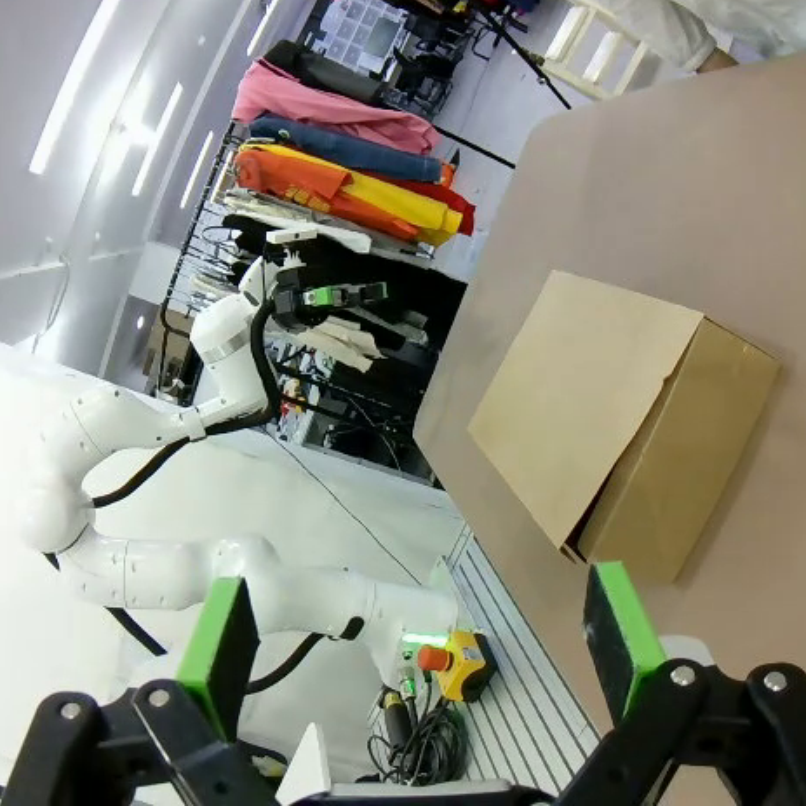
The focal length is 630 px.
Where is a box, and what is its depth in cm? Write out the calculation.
Position in the image: (622, 404)
Endpoints: (553, 542), (672, 304)
Size in the image = sqrt((672 - 553)^2 + (542 - 304)^2) = 266 px
Actual size ≈ 18.4 cm
Depth = focal length * actual size / size in the image = 630 * 18.4 / 266 = 43.6 cm
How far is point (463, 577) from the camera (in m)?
1.030
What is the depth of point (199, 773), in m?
0.079
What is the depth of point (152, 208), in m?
5.613
